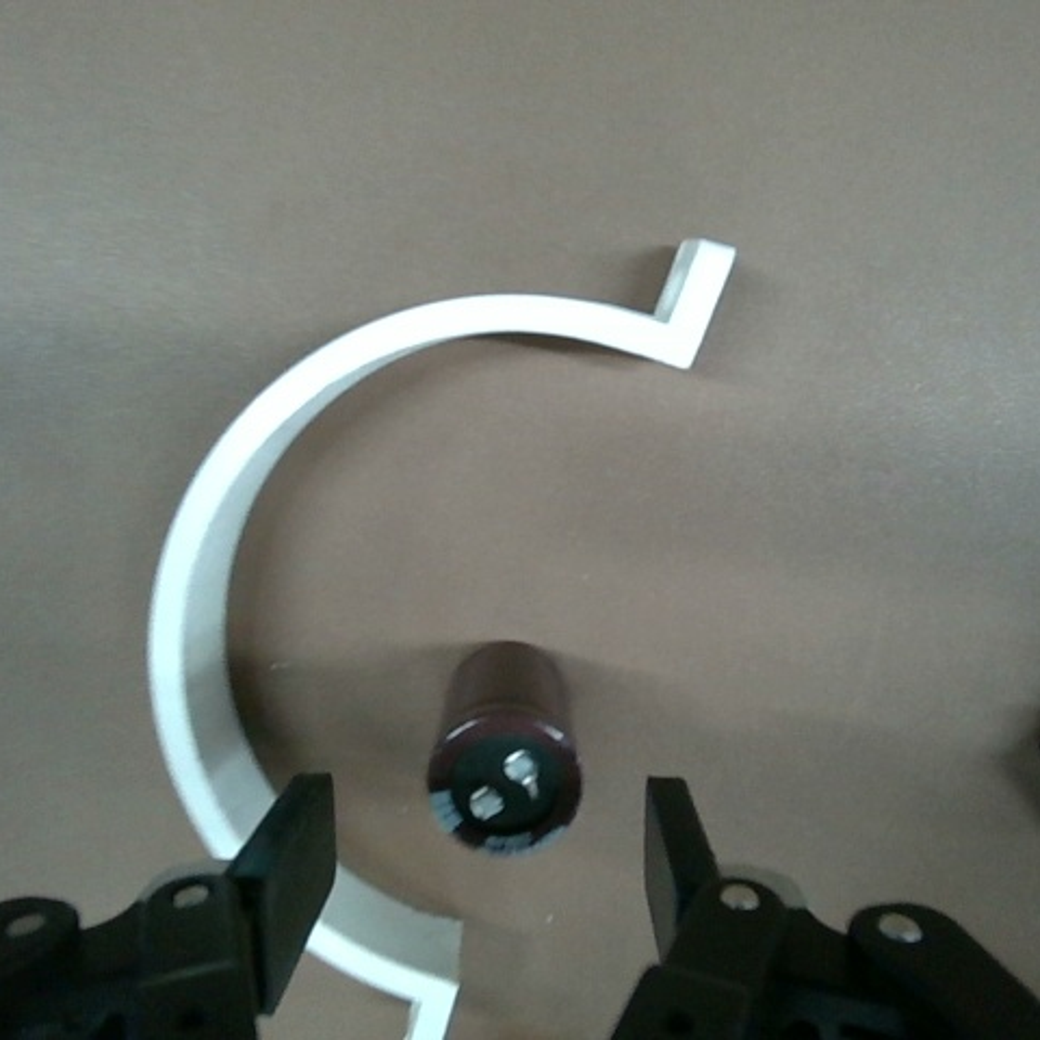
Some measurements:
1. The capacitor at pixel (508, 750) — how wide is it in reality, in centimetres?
2.7 centimetres
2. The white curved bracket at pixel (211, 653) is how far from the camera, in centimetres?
18.3 centimetres
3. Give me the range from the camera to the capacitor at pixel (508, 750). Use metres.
0.153 metres
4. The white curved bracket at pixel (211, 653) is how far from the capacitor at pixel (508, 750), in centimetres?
7.4 centimetres
